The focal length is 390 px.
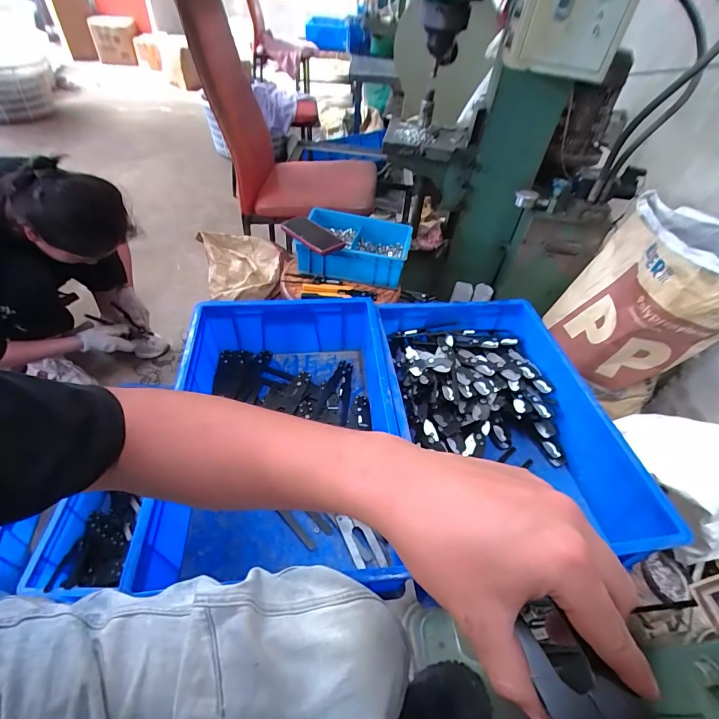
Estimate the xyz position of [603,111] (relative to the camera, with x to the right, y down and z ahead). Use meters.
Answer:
(0.678, -0.690, 1.093)

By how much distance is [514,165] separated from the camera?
1.061 meters

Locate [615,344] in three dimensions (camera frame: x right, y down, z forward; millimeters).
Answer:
(682, -41, 1044)

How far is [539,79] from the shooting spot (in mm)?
845

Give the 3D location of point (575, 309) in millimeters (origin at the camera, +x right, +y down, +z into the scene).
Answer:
(652, -151, 1185)

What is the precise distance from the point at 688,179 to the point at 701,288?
715 mm

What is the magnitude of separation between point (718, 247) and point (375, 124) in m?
1.852

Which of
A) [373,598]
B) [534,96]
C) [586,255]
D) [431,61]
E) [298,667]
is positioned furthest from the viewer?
[586,255]

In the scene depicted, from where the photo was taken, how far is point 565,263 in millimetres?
1192

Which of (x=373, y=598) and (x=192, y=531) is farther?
(x=192, y=531)

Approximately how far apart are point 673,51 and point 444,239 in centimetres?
106.1

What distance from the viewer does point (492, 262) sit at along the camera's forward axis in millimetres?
1318

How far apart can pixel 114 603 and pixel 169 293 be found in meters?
1.469

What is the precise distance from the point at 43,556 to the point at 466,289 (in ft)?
4.513

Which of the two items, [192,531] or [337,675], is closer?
[337,675]

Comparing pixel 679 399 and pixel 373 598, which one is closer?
pixel 373 598

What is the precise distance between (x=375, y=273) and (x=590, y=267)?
0.659 metres

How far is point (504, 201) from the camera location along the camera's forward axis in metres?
1.157

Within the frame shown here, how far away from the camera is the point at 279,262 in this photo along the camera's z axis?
1300mm

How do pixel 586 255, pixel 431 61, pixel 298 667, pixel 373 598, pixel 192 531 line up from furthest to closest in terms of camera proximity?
pixel 586 255 > pixel 431 61 > pixel 192 531 > pixel 373 598 > pixel 298 667

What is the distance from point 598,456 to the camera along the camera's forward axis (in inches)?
25.73

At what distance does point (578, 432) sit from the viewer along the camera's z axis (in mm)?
699

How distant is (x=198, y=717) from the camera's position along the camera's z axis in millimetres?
324
